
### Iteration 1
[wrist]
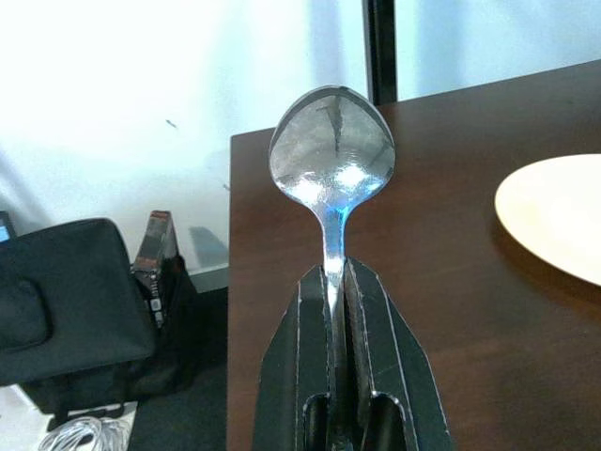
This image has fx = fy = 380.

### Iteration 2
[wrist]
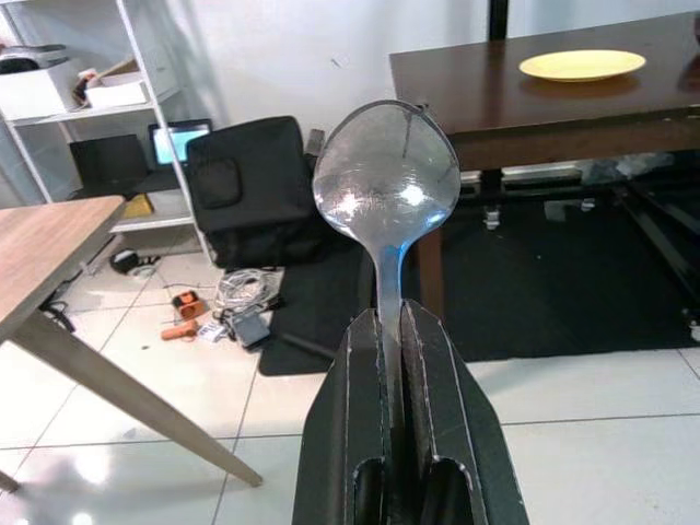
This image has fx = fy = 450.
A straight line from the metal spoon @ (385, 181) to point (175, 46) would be 158.3 cm long.
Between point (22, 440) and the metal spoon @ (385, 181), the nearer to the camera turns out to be the metal spoon @ (385, 181).

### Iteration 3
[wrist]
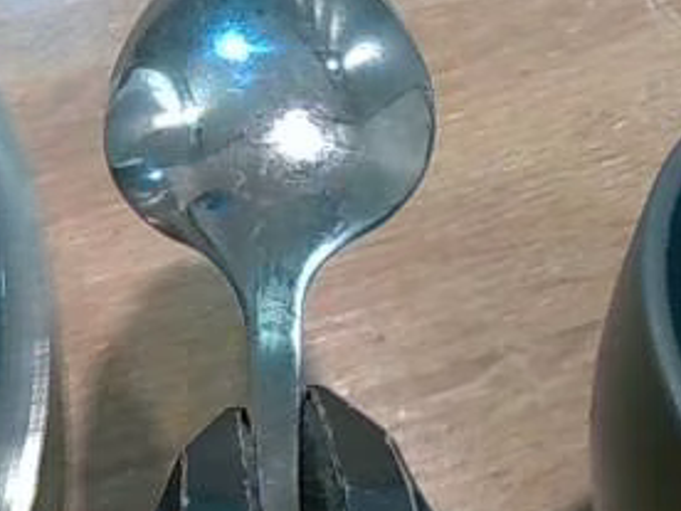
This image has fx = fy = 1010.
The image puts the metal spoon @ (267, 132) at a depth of 12.7 cm.
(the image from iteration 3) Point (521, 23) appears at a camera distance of 23.2 cm.
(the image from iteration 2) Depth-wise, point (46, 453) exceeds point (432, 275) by 26.9 cm.
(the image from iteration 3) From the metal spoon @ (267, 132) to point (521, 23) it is 12.1 cm.
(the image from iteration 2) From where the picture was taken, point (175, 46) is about 144.0 cm away.
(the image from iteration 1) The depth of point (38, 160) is 92.5 cm.
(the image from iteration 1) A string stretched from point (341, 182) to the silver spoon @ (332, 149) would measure 1.2 cm.
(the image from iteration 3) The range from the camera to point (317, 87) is 13.1 cm.
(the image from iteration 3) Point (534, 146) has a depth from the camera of 20.7 cm.
